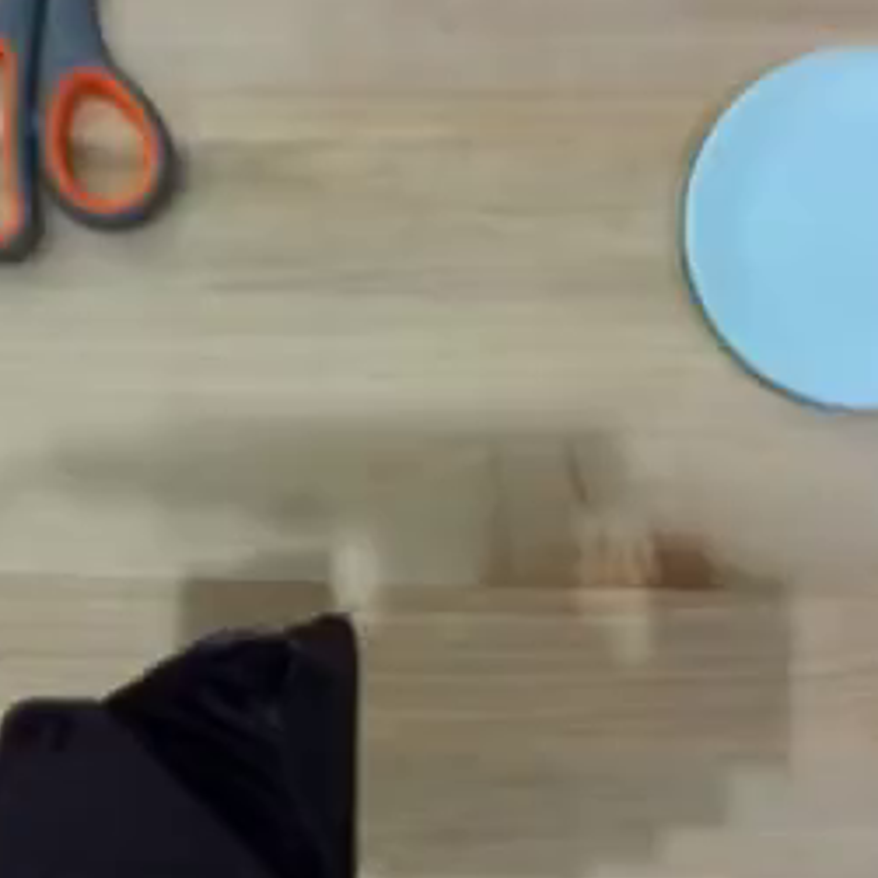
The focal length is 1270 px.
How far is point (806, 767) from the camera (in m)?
0.405
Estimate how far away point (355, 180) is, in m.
0.404
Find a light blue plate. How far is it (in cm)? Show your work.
Position in the image: (869, 239)
Edges: (865, 50), (865, 407)
Apparent size = 407 - 50 = 357 px
Physical size: about 11.4 cm
Distance = focal length * physical size / apparent size = 1270 * 11.4 / 357 = 40.6 cm
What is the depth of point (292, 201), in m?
0.402
